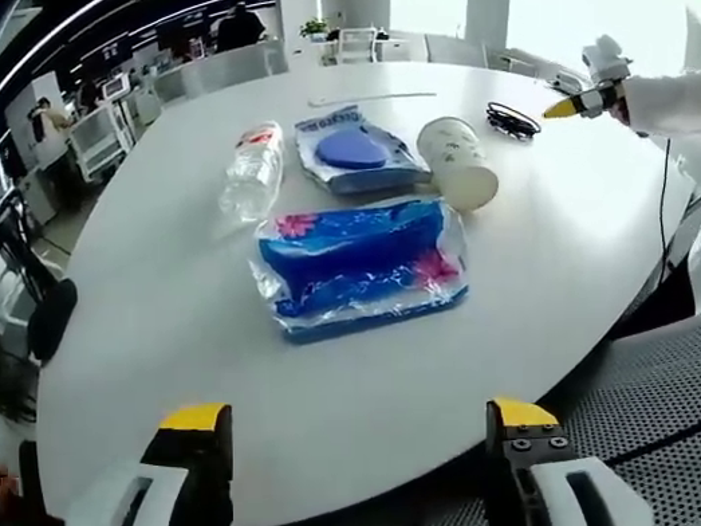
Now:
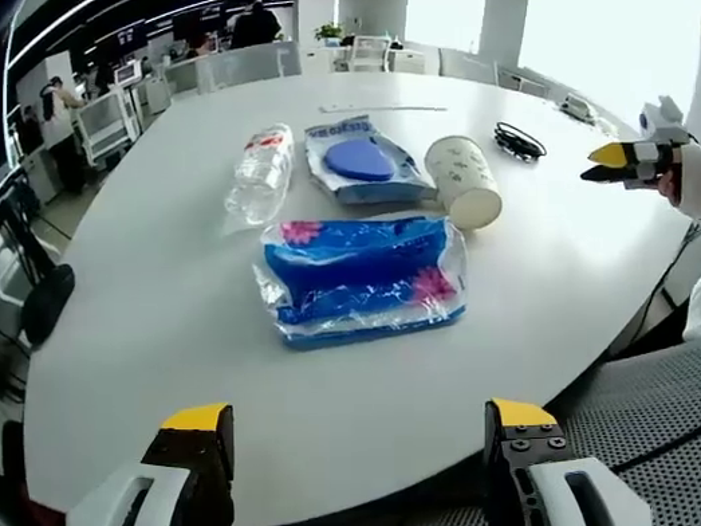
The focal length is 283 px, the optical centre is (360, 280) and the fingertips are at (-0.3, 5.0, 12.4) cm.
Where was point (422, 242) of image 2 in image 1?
[419, 224]
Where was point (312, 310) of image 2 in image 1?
[312, 302]
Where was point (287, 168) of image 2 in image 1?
[278, 163]
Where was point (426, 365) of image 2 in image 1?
[431, 351]
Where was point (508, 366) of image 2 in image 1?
[515, 348]
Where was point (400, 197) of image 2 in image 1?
[394, 183]
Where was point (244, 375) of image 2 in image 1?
[246, 373]
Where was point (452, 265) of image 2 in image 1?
[451, 246]
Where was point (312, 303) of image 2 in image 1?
[311, 295]
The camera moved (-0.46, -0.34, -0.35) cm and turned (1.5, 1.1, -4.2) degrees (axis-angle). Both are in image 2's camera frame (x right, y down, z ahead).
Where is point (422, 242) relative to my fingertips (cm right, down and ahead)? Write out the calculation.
Match in image 1: (419, 224)
Lens distortion: small
Corrected for the turn = (419, 224) rotated by (-1.5, -1.1, 4.2) degrees = (417, 236)
Parallax in y = 236 - 242 = -6 px, too small to triangulate
Depth by eye: about 19.1 cm
Right of the camera: about 4.3 cm
Down from the camera: about -2.7 cm
Offset = (right, down, depth) - fingertips = (4.3, -2.7, 19.1) - (-0.3, 5.0, 12.4) = (4.6, -7.7, 6.7) cm
If I closed now, would that point be between the fingertips? no
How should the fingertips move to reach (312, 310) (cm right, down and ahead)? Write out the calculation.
Match in image 1: (312, 302)
Lens distortion: small
Corrected for the turn = (312, 302) rotated by (-1.5, -1.1, 4.2) degrees = (305, 306)
Parallax in x = 305 - 312 = -7 px, too small to triangulate
Depth by eye: about 17.9 cm
Right of the camera = (x - centre x) * depth / focal length = (312 - 360) * 17.9 / 283 = -3.0 cm
Down from the camera = (y - centre y) * depth / focal length = (310 - 280) * 17.9 / 283 = 1.9 cm
Offset = (right, down, depth) - fingertips = (-3.0, 1.9, 17.9) - (-0.3, 5.0, 12.4) = (-2.7, -3.1, 5.5) cm
If I closed now, would that point be between the fingertips? no
